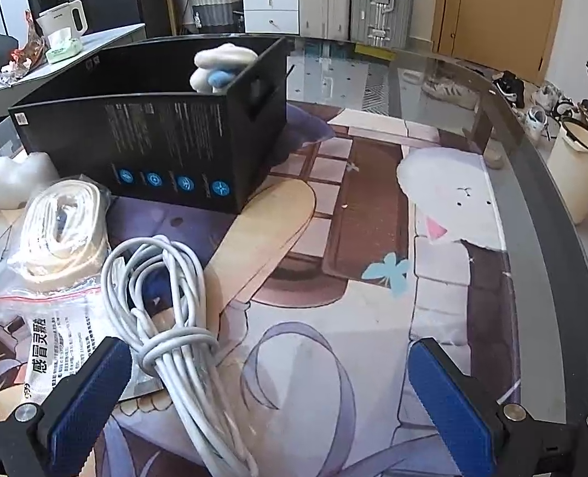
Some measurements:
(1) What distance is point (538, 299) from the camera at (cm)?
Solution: 15.7 cm
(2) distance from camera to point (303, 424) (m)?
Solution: 0.115 m
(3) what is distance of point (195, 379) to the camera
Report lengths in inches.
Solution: 3.9 in
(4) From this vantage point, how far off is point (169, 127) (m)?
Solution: 0.156 m
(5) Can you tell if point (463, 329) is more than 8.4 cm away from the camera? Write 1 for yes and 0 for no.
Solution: 1
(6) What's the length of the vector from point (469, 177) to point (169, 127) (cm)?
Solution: 20.8 cm
